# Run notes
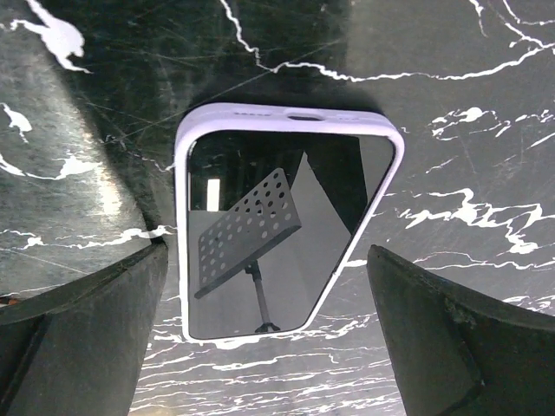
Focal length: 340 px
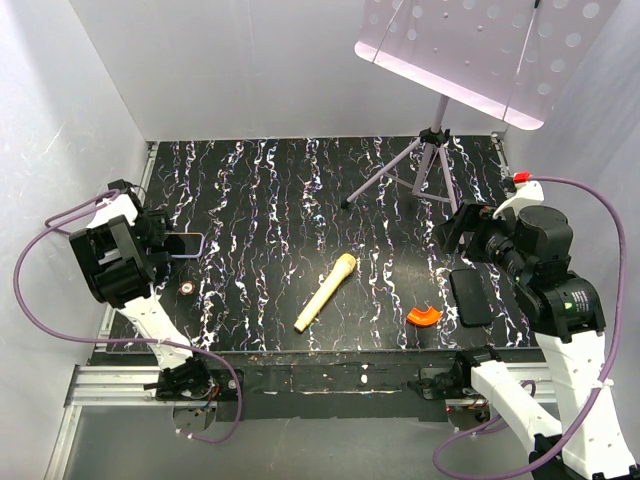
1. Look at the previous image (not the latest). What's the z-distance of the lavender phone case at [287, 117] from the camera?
0.103 metres
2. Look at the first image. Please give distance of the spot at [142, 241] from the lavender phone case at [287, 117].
0.084 metres
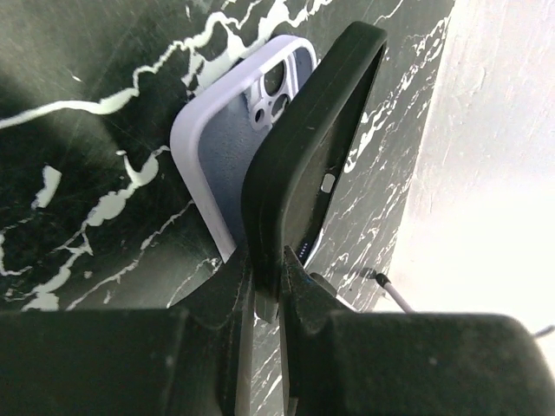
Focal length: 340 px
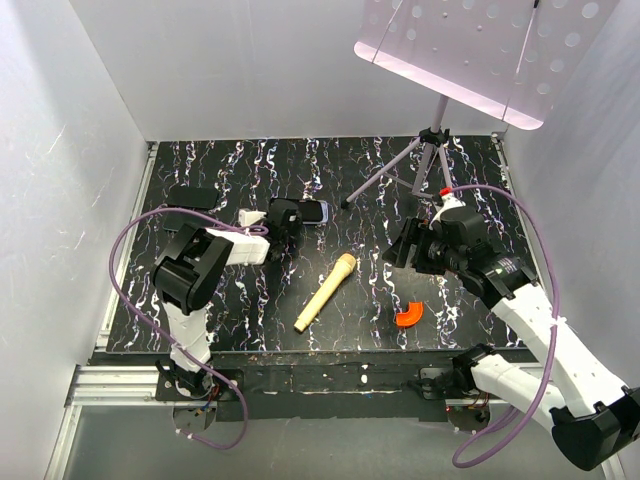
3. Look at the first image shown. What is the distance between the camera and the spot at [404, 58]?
0.103 metres
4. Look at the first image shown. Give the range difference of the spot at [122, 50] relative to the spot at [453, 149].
-0.047 metres
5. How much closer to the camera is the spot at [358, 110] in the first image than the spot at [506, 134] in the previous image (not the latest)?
0.277 metres
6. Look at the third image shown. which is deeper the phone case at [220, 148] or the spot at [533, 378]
the phone case at [220, 148]
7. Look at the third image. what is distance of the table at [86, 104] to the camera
0.086 metres
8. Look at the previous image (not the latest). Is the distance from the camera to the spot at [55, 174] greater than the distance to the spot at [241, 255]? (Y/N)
N
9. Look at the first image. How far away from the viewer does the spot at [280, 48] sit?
0.095 metres
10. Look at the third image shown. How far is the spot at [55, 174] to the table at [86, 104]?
0.020 metres
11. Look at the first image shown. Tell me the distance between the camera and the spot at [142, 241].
0.145 metres
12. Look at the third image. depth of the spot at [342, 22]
0.172 metres
